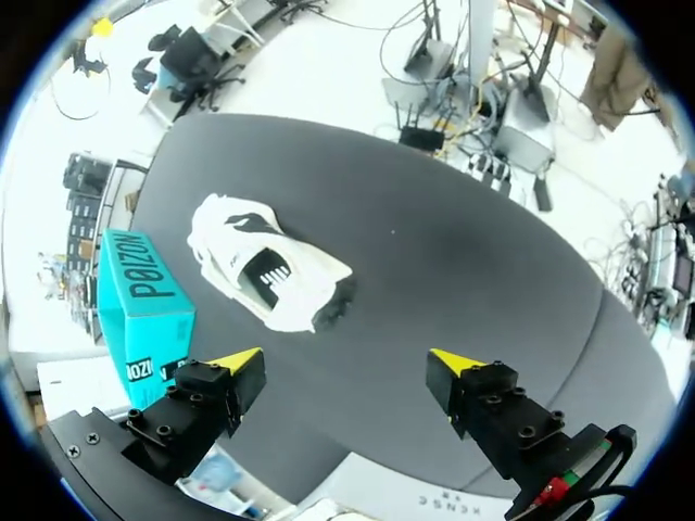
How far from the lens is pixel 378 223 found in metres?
0.268

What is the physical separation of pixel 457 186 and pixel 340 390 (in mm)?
296

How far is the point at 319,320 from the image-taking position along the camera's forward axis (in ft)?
0.930

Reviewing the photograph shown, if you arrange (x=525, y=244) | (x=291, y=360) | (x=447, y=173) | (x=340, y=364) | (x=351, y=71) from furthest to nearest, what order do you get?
(x=351, y=71), (x=291, y=360), (x=340, y=364), (x=447, y=173), (x=525, y=244)

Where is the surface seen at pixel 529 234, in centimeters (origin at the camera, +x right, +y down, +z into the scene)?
(21.4, -3.7, 20.7)

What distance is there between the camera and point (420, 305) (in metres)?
0.247

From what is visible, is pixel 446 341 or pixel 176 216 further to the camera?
pixel 176 216

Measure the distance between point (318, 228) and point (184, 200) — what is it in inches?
14.89

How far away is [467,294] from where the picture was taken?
0.230 meters

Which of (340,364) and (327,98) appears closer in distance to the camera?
(340,364)

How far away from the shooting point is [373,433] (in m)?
0.251

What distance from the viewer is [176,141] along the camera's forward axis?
48.7 centimetres

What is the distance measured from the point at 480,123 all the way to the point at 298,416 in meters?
1.153

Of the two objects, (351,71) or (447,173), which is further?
(351,71)

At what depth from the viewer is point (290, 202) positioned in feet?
1.019

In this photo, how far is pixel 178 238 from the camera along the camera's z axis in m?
0.411

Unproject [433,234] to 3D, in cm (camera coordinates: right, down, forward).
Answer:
(9.7, -3.6, 24.6)

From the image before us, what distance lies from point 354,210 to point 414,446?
329mm

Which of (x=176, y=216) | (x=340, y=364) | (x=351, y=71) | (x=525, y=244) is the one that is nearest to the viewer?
(x=525, y=244)

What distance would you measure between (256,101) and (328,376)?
2027 mm

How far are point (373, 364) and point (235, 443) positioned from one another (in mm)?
387

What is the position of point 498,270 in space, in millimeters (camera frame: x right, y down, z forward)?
(170, 5, 219)

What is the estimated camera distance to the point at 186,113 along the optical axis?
1.763m
